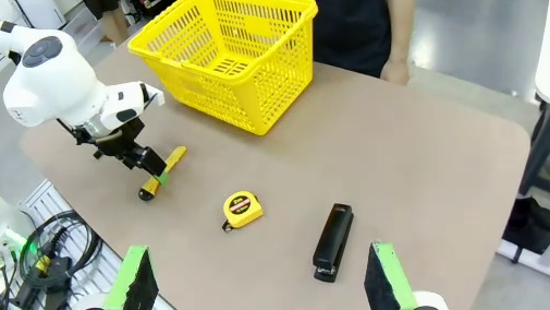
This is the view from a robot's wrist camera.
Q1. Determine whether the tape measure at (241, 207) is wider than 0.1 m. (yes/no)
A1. No

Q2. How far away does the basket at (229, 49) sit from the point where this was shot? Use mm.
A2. Approximately 991 mm

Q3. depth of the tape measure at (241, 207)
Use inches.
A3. Approximately 26.3 in

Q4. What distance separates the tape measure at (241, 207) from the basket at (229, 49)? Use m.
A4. Approximately 0.468 m

